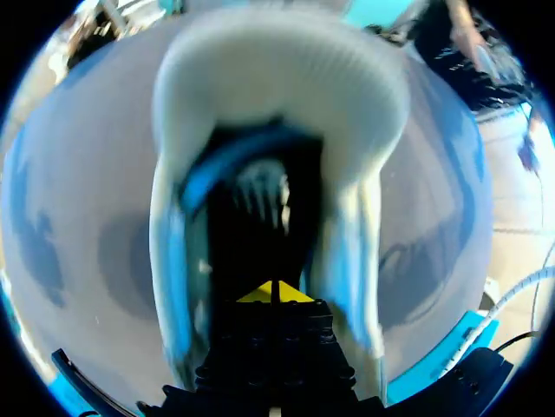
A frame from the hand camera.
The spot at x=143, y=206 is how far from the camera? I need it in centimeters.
It's 11.5 cm away.
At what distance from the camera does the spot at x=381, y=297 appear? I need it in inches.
It's 6.0 in away.
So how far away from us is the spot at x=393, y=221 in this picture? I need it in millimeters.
156 mm or so.
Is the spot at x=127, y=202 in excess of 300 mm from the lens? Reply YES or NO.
NO.
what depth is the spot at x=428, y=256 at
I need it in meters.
Around 0.170 m.
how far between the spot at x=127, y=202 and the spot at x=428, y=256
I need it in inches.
I'd say 12.9 in.
